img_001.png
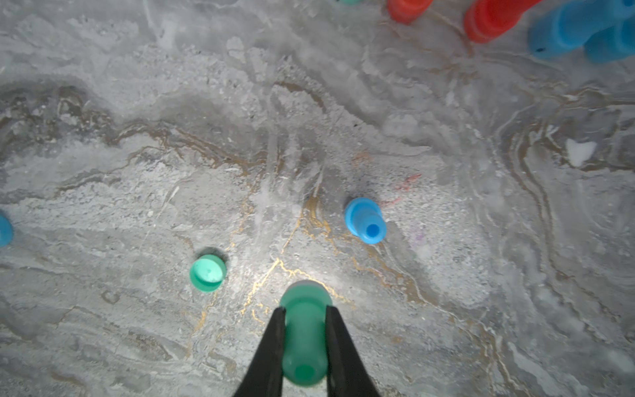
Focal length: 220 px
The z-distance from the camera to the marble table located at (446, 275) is 17.7 centimetres.
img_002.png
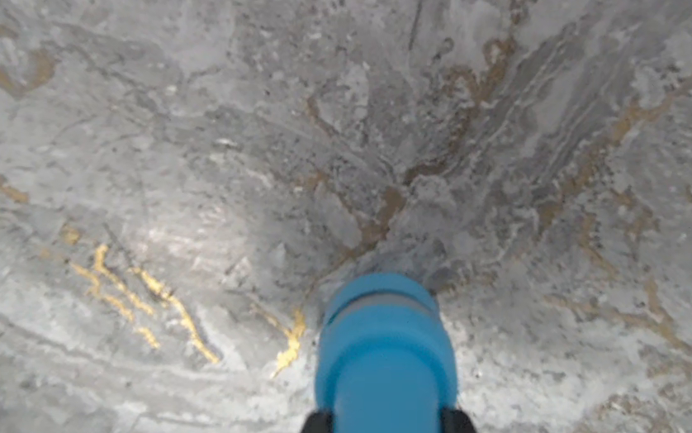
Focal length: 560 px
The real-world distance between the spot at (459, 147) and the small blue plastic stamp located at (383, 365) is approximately 4.1 centimetres.
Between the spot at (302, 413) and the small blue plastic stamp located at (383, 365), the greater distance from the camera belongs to the spot at (302, 413).
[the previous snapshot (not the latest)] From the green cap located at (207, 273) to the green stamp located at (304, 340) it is 12.7 centimetres.
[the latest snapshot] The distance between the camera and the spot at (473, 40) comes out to 10.3 centimetres.
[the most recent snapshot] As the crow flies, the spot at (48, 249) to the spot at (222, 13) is 5.8 centimetres.
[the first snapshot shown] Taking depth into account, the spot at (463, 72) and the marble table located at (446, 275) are 14.0 centimetres apart.
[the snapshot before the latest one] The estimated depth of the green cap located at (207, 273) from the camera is 17.5 centimetres.
